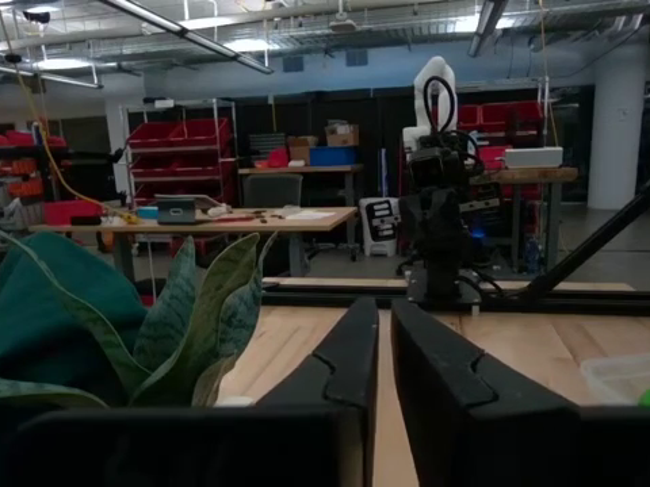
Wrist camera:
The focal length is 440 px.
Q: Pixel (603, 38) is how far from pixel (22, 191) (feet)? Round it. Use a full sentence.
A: The segment joining pixel (22, 191) and pixel (603, 38) has a length of 18 feet.
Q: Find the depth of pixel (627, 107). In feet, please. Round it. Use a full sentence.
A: Pixel (627, 107) appears at a camera distance of 15 feet.
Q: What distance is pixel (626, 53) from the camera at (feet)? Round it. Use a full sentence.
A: The camera is separated from pixel (626, 53) by 15 feet.
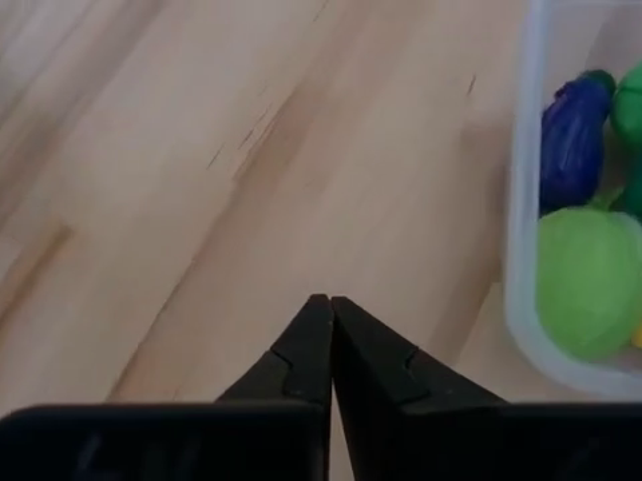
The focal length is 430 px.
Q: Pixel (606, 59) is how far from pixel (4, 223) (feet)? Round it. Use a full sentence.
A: The segment joining pixel (4, 223) and pixel (606, 59) has a length of 1 foot.
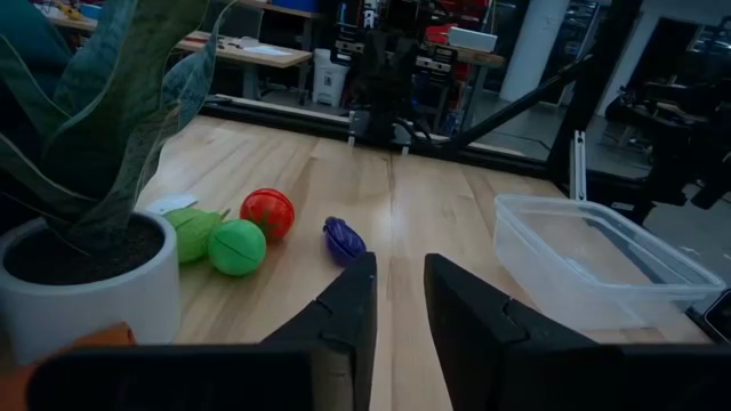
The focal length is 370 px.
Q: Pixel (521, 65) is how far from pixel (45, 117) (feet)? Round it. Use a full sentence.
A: The segment joining pixel (45, 117) and pixel (521, 65) has a length of 19 feet.
